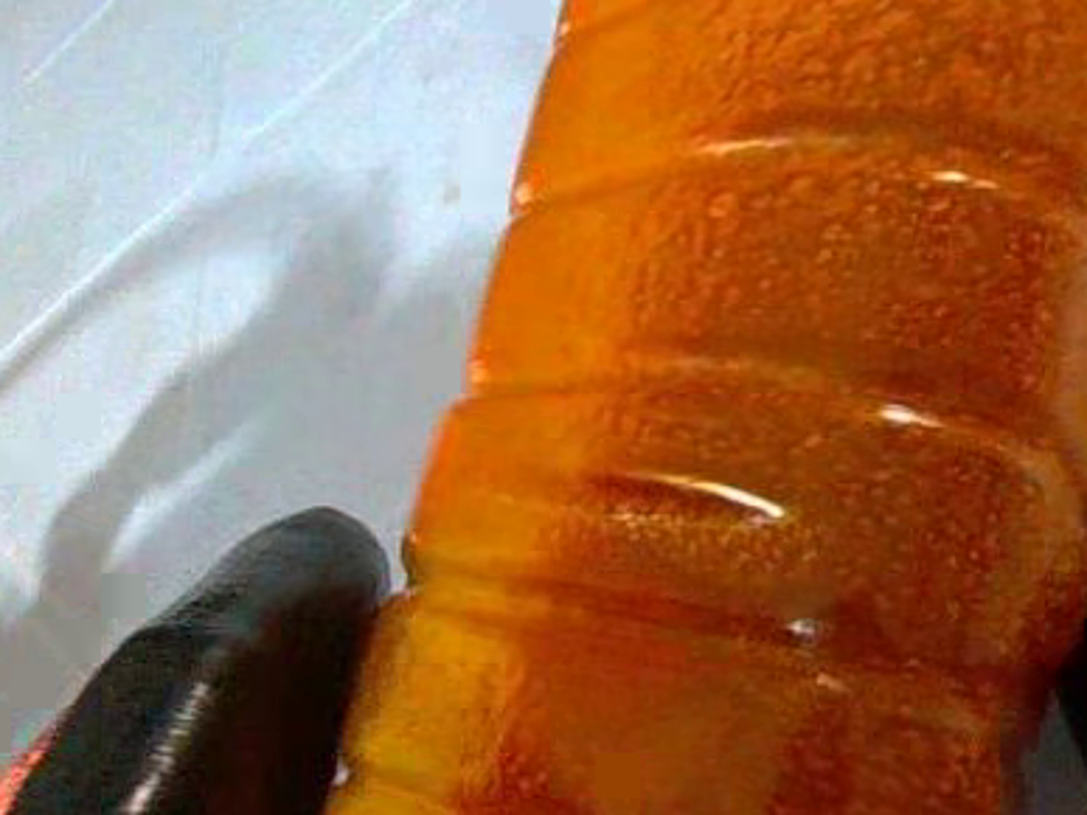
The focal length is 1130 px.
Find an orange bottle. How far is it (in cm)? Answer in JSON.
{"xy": [731, 628], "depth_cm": 6.9}
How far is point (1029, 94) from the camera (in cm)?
7.3
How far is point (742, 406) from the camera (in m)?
0.07
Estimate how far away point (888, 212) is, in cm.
7.1
